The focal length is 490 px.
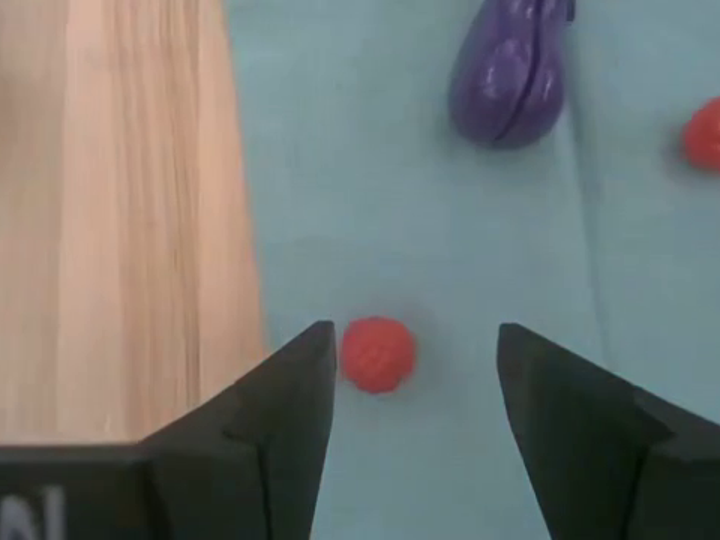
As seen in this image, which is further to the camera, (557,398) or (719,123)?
(719,123)

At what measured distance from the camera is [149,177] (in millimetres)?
166

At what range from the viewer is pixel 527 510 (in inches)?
5.61

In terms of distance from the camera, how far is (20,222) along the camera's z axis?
0.17 m

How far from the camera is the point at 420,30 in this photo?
16.6 cm

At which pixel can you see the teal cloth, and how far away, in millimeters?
(680, 300), 150 millimeters

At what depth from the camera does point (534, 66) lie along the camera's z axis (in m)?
0.13

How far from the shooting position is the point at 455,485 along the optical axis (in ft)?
0.47

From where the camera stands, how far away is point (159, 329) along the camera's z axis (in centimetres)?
15.9

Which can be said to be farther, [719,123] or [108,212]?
[108,212]

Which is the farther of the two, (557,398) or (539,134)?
(539,134)

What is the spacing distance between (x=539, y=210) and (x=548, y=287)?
0.082 feet

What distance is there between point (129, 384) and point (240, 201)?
6.8 cm

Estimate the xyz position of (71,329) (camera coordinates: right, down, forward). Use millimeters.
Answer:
(-93, 19, 160)

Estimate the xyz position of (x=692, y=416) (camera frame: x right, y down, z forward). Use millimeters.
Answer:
(45, 20, 64)

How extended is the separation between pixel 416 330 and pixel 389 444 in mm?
35

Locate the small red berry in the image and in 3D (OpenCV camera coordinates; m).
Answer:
(377, 354), at (0.005, 0.023, 0.133)

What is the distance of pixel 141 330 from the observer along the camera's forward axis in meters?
0.16

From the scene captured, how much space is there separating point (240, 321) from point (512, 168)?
10.1cm
